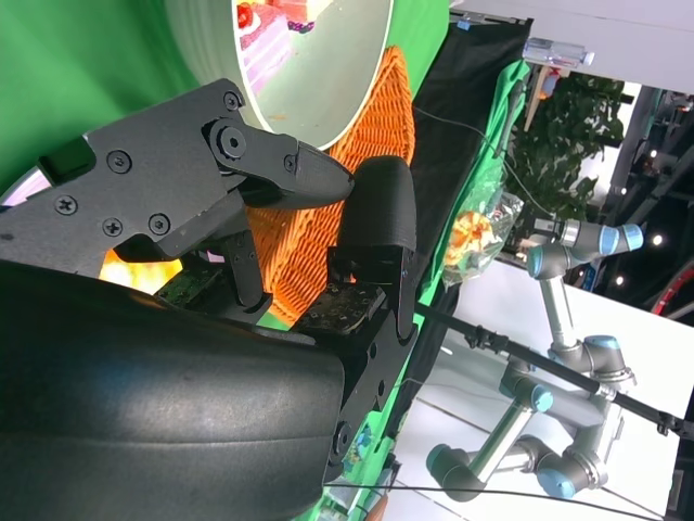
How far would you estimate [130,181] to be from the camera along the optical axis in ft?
0.290

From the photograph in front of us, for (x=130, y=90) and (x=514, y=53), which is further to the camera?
(x=514, y=53)

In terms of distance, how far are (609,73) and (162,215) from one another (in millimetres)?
2546

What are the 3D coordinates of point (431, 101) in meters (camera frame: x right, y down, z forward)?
(0.191, -0.387, 1.026)

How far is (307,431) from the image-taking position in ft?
0.294

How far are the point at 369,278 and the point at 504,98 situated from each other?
39.57 inches

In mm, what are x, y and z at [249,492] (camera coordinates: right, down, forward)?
(-19, 43, 78)

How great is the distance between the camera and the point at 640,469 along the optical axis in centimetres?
146.8

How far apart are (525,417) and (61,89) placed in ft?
4.363

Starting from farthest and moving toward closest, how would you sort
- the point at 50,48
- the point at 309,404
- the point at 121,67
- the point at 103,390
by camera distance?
the point at 121,67
the point at 50,48
the point at 309,404
the point at 103,390

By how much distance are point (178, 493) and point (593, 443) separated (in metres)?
1.615

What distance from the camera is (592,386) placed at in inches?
30.04

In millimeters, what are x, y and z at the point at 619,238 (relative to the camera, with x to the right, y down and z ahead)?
(678, -55, 1060)

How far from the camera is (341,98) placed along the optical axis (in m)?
0.345

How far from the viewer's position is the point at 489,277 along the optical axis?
5.875 ft

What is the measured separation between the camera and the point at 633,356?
1.595 metres

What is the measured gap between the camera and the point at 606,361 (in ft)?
4.605

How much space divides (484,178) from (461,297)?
2.755 ft

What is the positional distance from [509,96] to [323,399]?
1100mm

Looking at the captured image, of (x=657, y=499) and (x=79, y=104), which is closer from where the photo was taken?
(x=79, y=104)

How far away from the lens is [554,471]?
4.290 ft

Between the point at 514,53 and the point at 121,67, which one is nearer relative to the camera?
the point at 121,67

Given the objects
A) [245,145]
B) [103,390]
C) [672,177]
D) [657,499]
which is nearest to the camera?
[103,390]
